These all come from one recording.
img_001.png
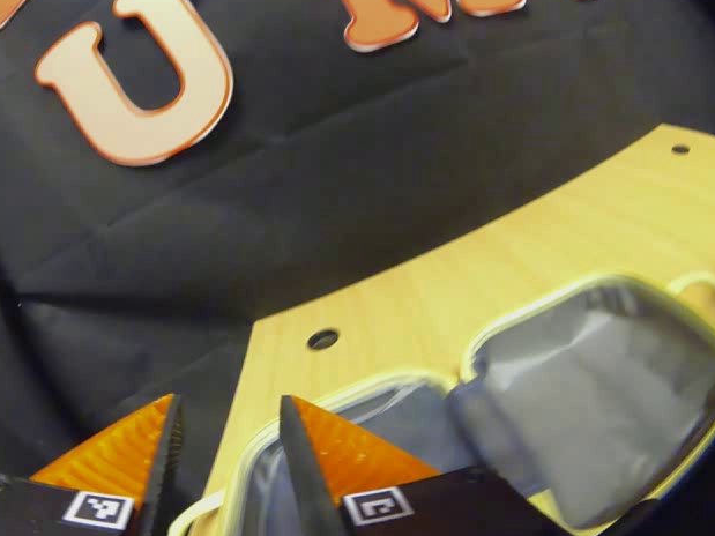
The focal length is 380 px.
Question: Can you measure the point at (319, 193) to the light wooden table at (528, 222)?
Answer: approx. 41.1 cm

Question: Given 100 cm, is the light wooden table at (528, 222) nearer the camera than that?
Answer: yes

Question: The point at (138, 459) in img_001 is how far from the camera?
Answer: approx. 8.1 cm

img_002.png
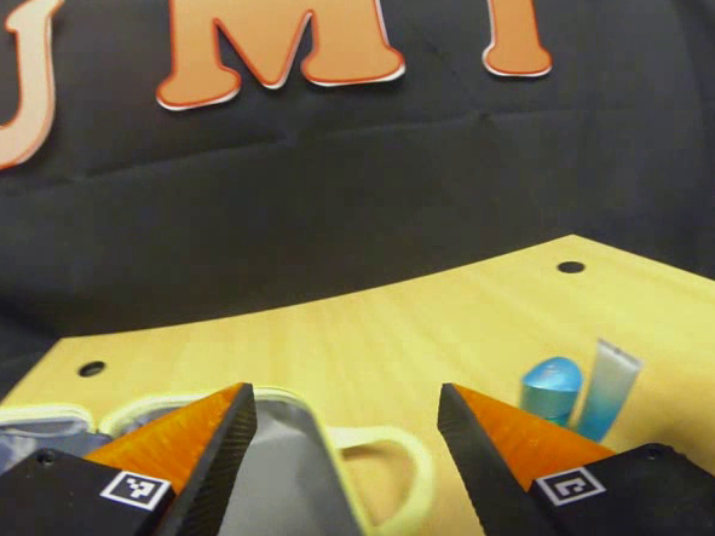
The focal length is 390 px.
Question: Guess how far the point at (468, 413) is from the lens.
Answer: approx. 12.5 cm

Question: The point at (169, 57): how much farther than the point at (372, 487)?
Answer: approx. 14.8 cm

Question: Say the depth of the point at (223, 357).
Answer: approx. 55.1 cm

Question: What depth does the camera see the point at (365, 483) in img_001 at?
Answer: approx. 8.8 cm

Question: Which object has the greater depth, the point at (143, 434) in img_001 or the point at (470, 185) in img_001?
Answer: the point at (470, 185) in img_001

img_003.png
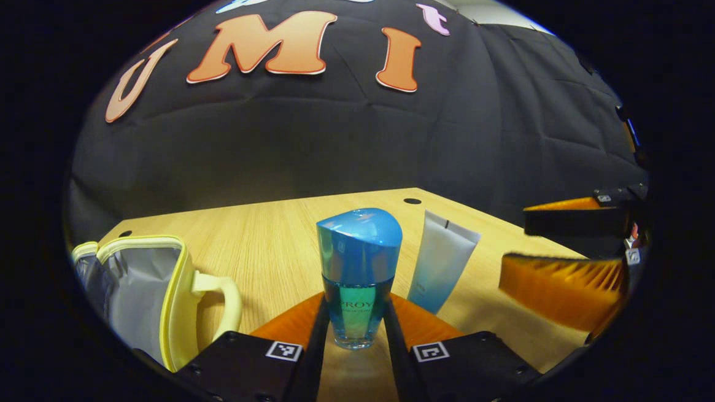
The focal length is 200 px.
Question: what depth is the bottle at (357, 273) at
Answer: approx. 9.4 cm

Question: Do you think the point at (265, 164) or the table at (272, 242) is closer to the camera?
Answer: the table at (272, 242)

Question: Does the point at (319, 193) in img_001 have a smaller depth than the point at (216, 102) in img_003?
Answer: no

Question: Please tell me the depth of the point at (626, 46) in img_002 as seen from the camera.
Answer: approx. 58.5 cm

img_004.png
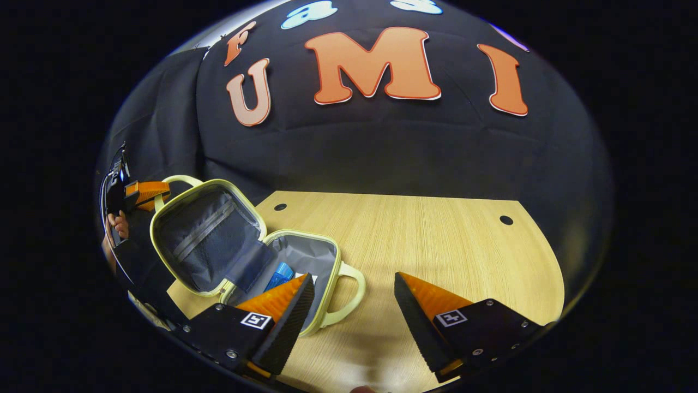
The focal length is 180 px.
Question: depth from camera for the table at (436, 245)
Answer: approx. 40.1 cm

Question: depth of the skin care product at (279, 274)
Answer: approx. 32.4 cm

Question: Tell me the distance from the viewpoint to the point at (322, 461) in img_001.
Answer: approx. 9.9 cm

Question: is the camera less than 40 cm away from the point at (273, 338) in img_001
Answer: no

